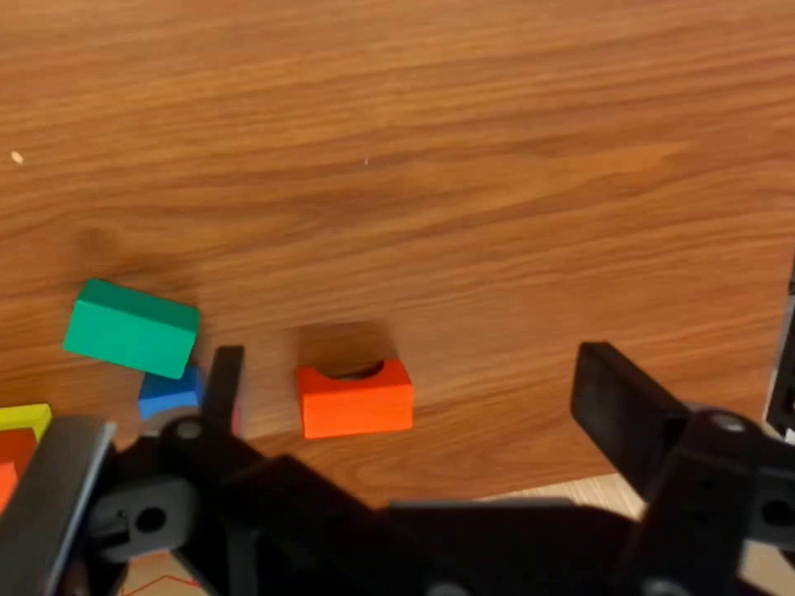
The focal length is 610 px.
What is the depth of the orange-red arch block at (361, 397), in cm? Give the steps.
Physical span ~ 6.2 cm
Opposite edges: (299, 403), (413, 393)
Span in pixels = sqrt((413 - 299)**2 + (403 - 393)**2) = 114 px
Distance from the camera = focal length * physical span / span in pixels = 610 * 6.2 / 114 = 33.2 cm
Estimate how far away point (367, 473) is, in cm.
38.5
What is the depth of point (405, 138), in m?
0.302
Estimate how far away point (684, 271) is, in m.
0.349
